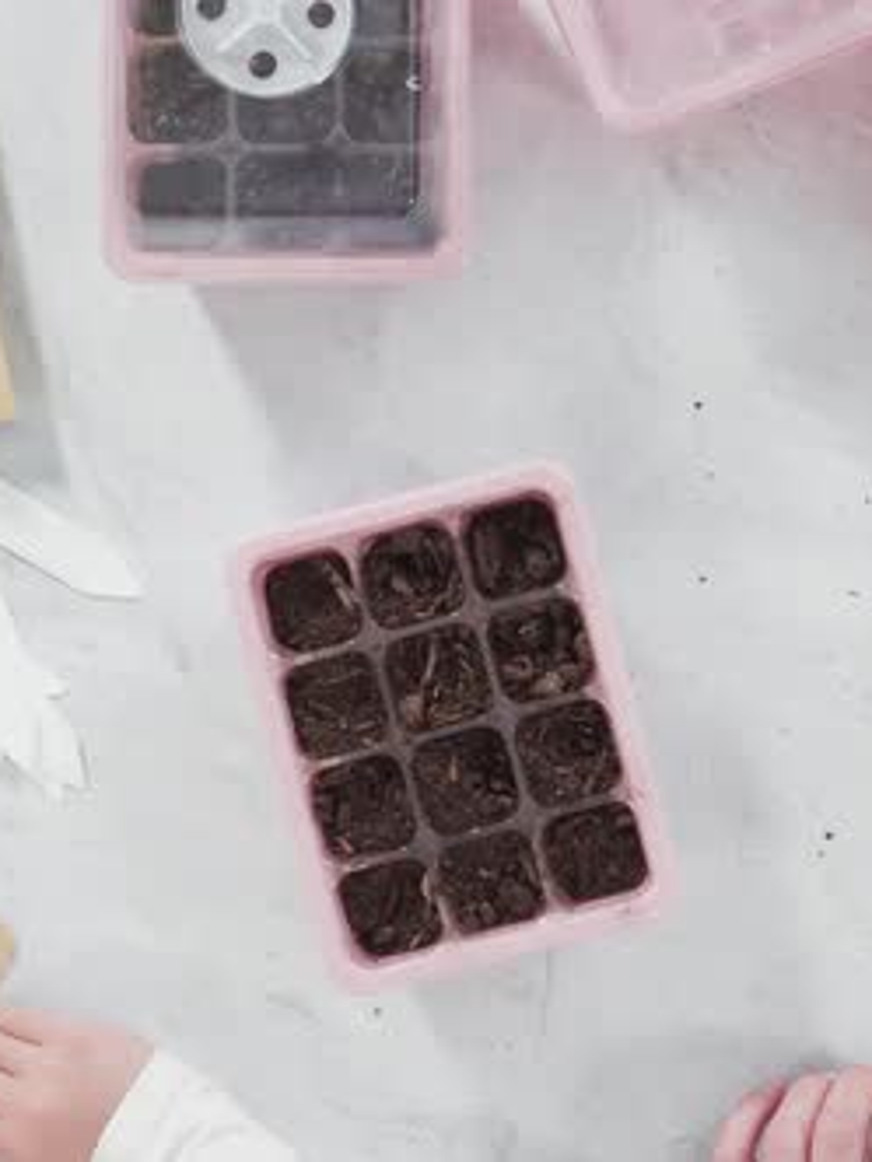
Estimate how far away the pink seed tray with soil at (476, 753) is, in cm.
89.3
